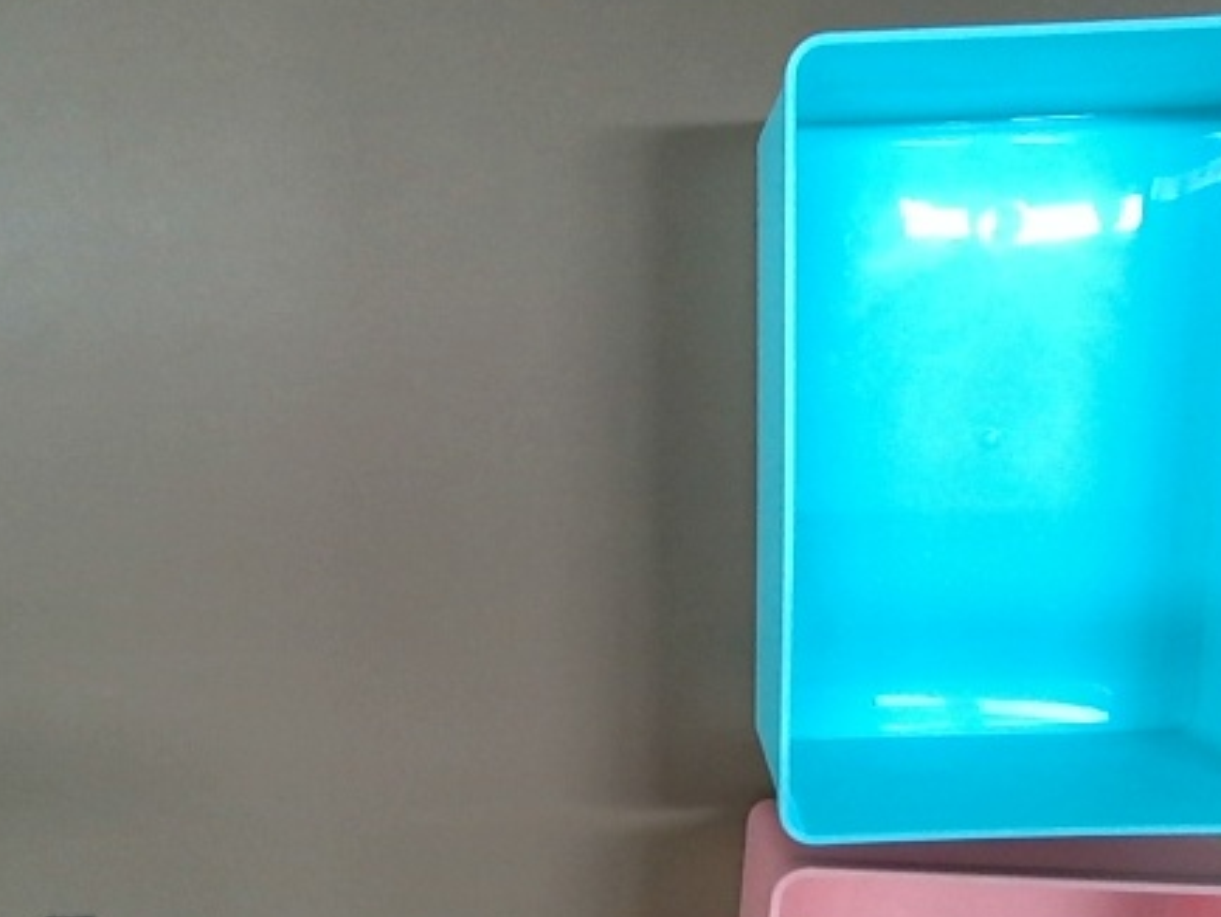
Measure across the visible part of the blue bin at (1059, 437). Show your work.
Physical span ≈ 31.9 cm
Edge pixels: (1076, 23), (1076, 834)
Apparent span = 834 - 23 = 811 px
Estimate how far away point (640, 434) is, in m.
0.525
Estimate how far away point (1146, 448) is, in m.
0.521
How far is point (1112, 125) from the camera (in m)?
0.498
